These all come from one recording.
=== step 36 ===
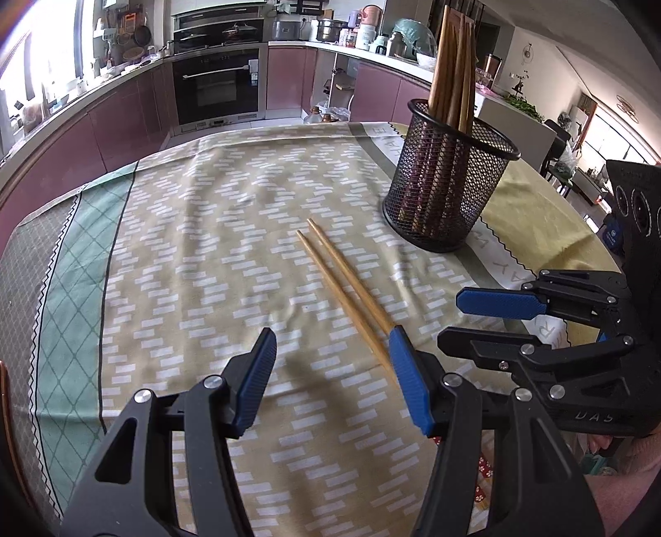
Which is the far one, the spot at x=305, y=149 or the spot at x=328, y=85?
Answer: The spot at x=328, y=85.
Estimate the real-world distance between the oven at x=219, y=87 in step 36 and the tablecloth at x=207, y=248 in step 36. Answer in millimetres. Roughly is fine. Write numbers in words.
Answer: Two thousand three hundred millimetres.
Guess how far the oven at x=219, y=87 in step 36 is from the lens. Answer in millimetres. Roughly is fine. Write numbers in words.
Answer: One thousand six hundred twenty-nine millimetres.
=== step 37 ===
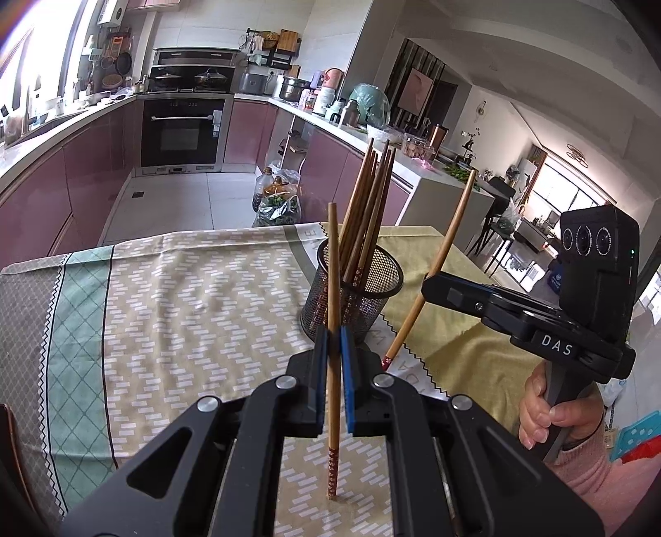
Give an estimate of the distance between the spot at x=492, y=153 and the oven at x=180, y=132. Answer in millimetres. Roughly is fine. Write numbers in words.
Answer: Five thousand eight hundred eighty-seven millimetres.
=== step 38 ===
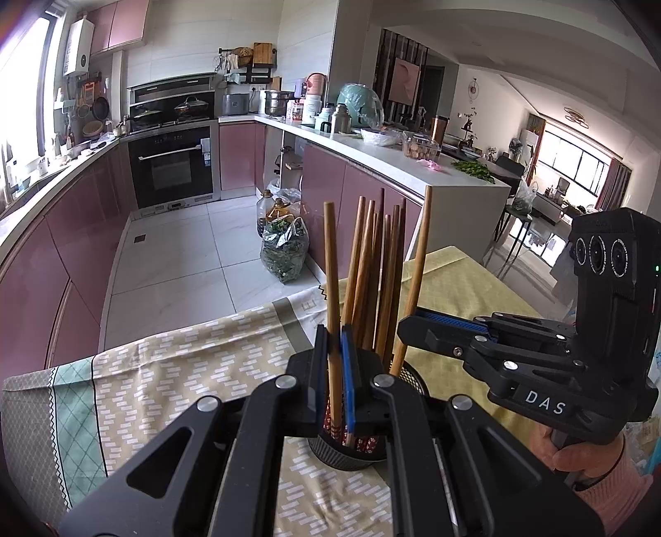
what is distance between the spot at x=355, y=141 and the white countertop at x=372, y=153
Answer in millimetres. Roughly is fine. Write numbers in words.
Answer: Two hundred nine millimetres.
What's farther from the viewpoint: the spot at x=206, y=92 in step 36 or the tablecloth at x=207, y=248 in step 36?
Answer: The spot at x=206, y=92 in step 36.
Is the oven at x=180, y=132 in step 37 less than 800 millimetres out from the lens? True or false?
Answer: False.
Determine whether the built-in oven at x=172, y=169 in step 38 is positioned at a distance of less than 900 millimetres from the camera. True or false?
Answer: False.
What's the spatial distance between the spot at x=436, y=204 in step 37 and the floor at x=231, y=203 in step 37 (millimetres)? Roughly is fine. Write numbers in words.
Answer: One thousand five hundred thirty-four millimetres.
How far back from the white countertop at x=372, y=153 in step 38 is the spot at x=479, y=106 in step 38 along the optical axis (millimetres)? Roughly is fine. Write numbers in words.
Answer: Two thousand eight hundred ten millimetres.
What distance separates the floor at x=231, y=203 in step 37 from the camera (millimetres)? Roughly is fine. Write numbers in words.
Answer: One thousand eight hundred fifteen millimetres.
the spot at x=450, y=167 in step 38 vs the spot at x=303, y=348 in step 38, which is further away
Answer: The spot at x=450, y=167 in step 38.
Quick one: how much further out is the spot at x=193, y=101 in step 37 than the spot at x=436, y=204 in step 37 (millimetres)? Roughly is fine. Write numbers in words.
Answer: Seven hundred forty-three millimetres.
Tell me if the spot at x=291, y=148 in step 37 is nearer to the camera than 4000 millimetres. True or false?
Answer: True.
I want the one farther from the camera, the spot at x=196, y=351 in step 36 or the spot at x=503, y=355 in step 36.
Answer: The spot at x=196, y=351 in step 36.
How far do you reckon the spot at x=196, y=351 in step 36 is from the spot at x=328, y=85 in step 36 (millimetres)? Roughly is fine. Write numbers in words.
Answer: One thousand nine hundred twenty-two millimetres.
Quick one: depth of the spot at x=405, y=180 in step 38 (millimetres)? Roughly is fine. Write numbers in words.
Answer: Six hundred ninety-four millimetres.
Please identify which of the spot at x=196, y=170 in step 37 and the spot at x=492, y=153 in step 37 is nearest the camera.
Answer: The spot at x=196, y=170 in step 37.
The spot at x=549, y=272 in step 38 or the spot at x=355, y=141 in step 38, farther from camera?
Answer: The spot at x=549, y=272 in step 38.
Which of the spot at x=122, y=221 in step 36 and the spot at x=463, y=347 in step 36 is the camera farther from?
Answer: The spot at x=122, y=221 in step 36.
